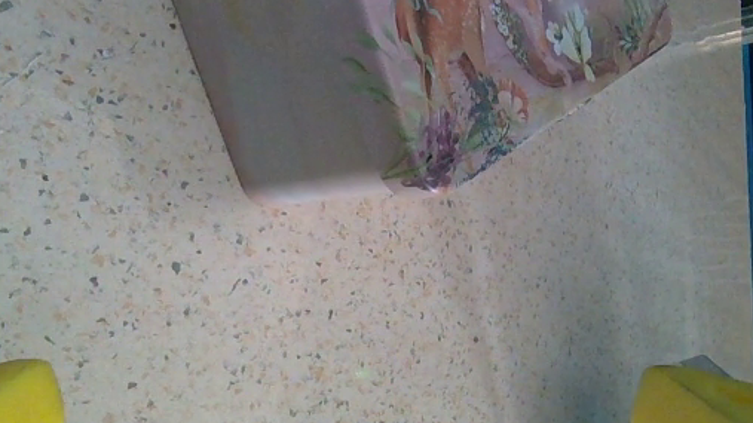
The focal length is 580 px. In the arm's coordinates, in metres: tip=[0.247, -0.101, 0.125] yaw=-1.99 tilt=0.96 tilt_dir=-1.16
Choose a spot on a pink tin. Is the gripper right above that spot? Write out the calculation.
Pink tin: at (309, 3)
Spot straight below the gripper: (84, 337)
Offset right in the image ≈ 0.028 m
Offset up in the image ≈ 0.095 m
Image right, in the arm's axes = (cos(yaw), sin(yaw)) = (cos(-1.99), sin(-1.99)) = (-0.407, -0.913)
Image up, in the arm's axes = (-sin(yaw), cos(yaw)) = (0.913, -0.407)
Move = offset right · image right + offset up · image up = 0.028 · (-0.407, -0.913) + 0.095 · (0.913, -0.407) = (0.075, -0.064) m
New position = tip + move = (0.247, -0.101) + (0.075, -0.064) = (0.322, -0.165) m
Distance to move = √(0.075² + (-0.064)²) = 0.099 m
Lined up (within 0.02 m)? 0.099 ≥ 0.02, so no
